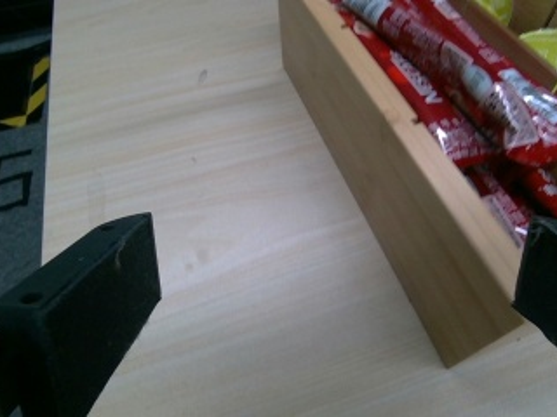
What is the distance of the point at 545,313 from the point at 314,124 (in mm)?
193

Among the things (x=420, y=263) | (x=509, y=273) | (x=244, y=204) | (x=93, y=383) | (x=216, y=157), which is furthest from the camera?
(x=216, y=157)

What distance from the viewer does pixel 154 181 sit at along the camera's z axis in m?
0.234

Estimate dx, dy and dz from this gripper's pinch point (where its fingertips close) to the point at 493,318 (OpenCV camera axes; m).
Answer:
(0.052, 0.028, 0.004)

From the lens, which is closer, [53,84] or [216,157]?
[216,157]

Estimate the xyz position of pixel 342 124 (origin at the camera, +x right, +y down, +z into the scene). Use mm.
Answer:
(34, -44, 197)

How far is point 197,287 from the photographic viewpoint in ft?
0.635

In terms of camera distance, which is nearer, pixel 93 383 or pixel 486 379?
pixel 93 383

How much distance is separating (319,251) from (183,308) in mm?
74

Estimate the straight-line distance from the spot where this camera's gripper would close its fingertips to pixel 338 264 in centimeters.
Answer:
8.5

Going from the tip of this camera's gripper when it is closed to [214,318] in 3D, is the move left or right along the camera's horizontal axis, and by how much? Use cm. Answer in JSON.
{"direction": "left", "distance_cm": 4.7}

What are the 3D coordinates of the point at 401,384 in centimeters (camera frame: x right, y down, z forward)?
(5.3, 7.7, 16.0)

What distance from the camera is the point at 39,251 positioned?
2.999ft

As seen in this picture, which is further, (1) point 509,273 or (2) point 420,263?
(2) point 420,263

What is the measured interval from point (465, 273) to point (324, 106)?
12.8 centimetres

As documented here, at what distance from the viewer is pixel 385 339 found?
17.1cm

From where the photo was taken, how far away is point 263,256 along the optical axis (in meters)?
0.200

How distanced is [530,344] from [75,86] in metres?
0.332

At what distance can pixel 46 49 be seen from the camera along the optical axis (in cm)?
133.9

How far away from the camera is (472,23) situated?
18.8 cm

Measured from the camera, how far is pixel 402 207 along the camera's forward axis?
0.157m

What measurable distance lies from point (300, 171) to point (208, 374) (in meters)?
0.122

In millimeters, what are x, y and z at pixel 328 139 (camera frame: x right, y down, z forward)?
(31, -42, 231)

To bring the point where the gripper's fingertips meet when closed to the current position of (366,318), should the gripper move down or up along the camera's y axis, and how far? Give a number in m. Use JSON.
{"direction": "down", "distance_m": 0.045}

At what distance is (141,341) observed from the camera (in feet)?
0.594

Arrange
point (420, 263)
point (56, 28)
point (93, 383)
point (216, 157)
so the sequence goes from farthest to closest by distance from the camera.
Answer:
point (56, 28) → point (216, 157) → point (420, 263) → point (93, 383)

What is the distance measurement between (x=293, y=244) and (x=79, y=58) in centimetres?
24.2
